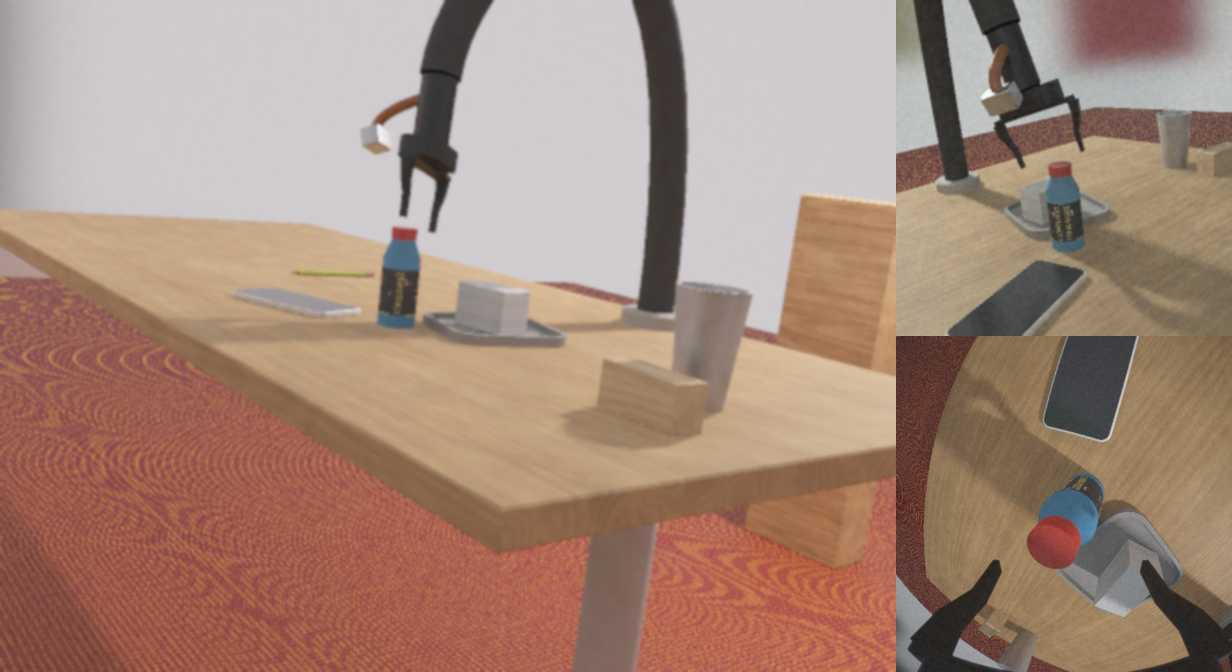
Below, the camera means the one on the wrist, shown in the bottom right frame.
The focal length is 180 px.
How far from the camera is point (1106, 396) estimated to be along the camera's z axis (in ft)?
0.502

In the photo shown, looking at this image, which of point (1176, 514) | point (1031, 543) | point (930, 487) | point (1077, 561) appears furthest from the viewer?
point (930, 487)

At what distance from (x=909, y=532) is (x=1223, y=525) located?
2663mm

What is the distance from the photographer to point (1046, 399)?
0.177m

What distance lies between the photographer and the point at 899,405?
1.117m

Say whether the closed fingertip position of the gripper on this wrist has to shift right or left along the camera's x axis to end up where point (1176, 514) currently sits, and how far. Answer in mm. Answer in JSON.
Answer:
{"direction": "right", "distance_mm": 124}

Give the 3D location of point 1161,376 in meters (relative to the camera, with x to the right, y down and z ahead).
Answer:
(0.098, -0.130, 0.135)

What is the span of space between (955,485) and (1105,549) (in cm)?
24.2

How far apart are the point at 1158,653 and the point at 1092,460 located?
1.461ft

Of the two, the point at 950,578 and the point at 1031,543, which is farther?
the point at 950,578

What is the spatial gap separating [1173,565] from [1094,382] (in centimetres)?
23.5

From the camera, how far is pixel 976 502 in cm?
25.3

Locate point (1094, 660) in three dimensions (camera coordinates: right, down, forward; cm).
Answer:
(7.2, 40.1, 34.2)

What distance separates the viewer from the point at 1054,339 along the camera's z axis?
14.8 centimetres

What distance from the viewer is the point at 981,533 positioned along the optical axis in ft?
0.893

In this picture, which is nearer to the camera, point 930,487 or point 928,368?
point 930,487

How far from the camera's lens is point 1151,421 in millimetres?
156

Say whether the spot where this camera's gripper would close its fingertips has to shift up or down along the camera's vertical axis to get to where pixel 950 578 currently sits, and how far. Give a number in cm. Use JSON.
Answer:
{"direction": "down", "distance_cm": 15.0}

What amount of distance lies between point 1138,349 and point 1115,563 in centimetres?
24.2

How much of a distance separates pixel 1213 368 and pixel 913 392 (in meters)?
1.975

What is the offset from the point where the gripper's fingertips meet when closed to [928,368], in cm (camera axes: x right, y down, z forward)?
(-113.0, -114.4, 80.6)

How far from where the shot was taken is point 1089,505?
124 millimetres

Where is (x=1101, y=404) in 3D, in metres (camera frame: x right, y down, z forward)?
(0.036, -0.097, 0.157)

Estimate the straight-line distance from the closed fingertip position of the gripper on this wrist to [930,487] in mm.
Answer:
319

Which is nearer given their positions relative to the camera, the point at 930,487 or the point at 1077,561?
the point at 1077,561

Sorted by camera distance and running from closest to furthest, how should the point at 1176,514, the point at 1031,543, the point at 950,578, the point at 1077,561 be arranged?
the point at 1031,543
the point at 1176,514
the point at 1077,561
the point at 950,578

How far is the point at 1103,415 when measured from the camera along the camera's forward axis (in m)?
0.161
